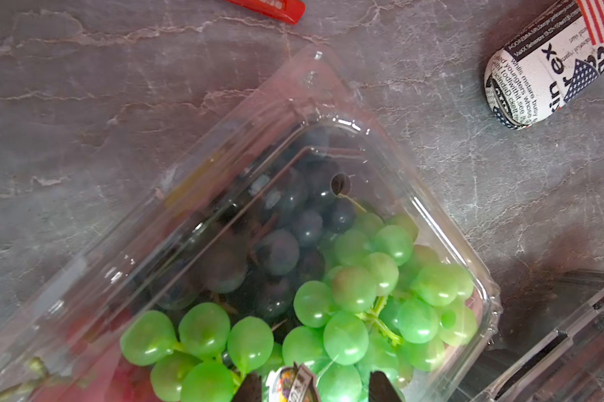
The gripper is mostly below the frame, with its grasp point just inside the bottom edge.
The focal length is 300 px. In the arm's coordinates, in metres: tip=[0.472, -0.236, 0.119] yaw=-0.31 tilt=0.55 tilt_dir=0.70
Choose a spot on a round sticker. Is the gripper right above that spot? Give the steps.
Round sticker: pixel (293, 399)
Where the gripper would land: (304, 369)
Error right in the image ≈ -0.004 m
Error up in the image ≈ -0.010 m
Image right, in the arm's axes = (cos(yaw), sin(yaw)) = (cos(-0.31), sin(-0.31)) = (0.952, -0.305)
Image up, in the arm's axes = (-sin(yaw), cos(yaw)) = (0.305, 0.952)
Move = error right · image right + error up · image up = -0.004 · (0.952, -0.305) + (-0.010) · (0.305, 0.952) = (-0.007, -0.008) m
New position = tip + move = (0.472, -0.236) + (-0.007, -0.008) = (0.465, -0.244) m
Distance to move = √((-0.007)² + (-0.008)²) = 0.011 m
Lined up (within 0.02 m)? 0.011 < 0.02, so yes
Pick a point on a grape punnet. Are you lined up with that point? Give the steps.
Grape punnet: pixel (307, 276)
Where the gripper would land: (304, 369)
Error right in the image ≈ 0.009 m
Error up in the image ≈ 0.026 m
Image right, in the arm's axes = (cos(yaw), sin(yaw)) = (cos(-0.31), sin(-0.31)) = (0.952, -0.305)
Image up, in the arm's axes = (-sin(yaw), cos(yaw)) = (0.305, 0.952)
Move = error right · image right + error up · image up = 0.009 · (0.952, -0.305) + 0.026 · (0.305, 0.952) = (0.016, 0.022) m
New position = tip + move = (0.472, -0.236) + (0.016, 0.022) = (0.488, -0.214) m
Distance to move = √(0.016² + 0.022²) = 0.027 m
Lined up (within 0.02 m)? 0.027 ≥ 0.02, so no
